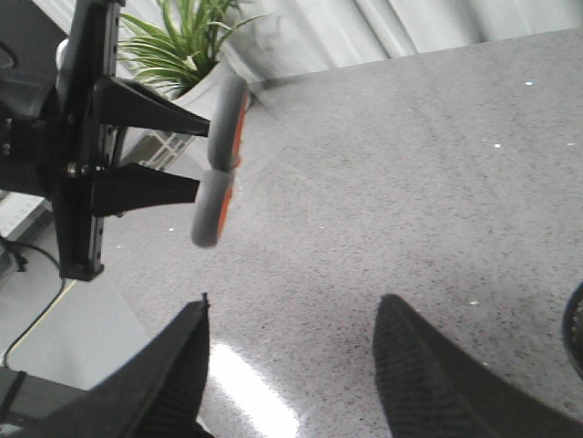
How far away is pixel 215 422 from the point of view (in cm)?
47.5

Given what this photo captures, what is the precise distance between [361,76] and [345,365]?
0.587 m

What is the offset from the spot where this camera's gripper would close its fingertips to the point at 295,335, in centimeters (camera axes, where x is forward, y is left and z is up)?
(37.2, 0.0, -10.6)

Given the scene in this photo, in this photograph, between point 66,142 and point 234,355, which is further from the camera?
point 234,355

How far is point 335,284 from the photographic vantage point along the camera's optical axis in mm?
504

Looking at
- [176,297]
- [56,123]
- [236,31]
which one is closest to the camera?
[56,123]

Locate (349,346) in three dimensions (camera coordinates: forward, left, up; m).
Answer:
(0.435, -0.053, -0.133)

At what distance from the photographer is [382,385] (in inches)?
4.29

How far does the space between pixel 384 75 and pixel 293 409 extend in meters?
0.579

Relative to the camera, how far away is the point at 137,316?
0.745m

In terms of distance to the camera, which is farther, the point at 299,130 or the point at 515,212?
the point at 299,130

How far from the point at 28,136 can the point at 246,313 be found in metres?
0.381

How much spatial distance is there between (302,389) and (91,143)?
0.305 m

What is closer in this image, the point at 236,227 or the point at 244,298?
the point at 244,298

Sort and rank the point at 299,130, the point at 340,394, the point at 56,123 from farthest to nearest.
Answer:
the point at 299,130 > the point at 340,394 > the point at 56,123

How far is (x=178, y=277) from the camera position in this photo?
746 mm

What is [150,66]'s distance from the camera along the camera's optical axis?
104.3 cm

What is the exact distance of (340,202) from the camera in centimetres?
60.9

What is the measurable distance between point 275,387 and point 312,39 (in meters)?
0.705

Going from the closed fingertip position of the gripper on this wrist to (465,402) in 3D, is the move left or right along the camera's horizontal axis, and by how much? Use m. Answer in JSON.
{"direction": "right", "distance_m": 0.025}

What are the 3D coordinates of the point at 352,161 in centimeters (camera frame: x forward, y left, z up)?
(66.3, -8.5, 7.2)

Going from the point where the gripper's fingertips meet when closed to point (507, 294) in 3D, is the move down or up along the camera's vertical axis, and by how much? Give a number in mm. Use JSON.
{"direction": "down", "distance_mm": 38}

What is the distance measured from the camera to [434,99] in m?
0.638

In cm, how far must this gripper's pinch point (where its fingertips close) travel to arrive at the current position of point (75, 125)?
18.9

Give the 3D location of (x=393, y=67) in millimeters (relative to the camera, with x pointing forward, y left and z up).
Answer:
(785, -173, 249)

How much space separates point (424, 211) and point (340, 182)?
0.171m

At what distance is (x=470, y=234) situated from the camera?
436mm
